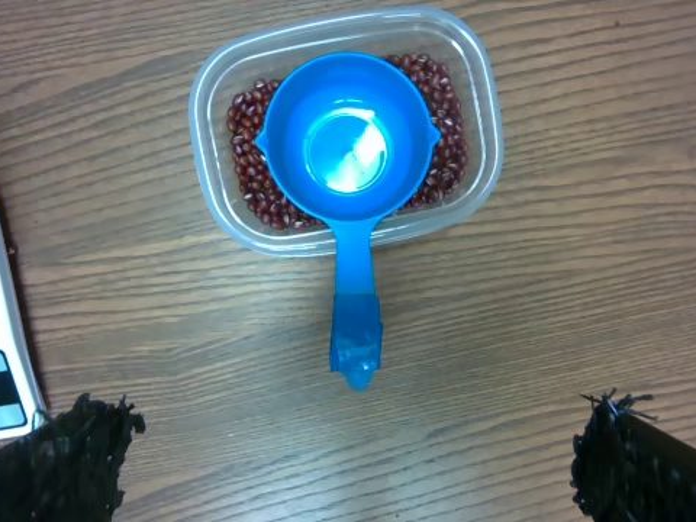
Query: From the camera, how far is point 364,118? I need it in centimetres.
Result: 27.3 cm from the camera.
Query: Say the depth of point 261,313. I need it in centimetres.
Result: 32.2 cm.
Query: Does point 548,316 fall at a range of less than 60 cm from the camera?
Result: Yes
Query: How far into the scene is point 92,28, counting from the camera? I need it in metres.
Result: Somewhere near 0.304 m.
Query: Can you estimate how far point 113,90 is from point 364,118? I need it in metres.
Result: roughly 0.168 m
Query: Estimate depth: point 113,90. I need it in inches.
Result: Maybe 12.1 in.
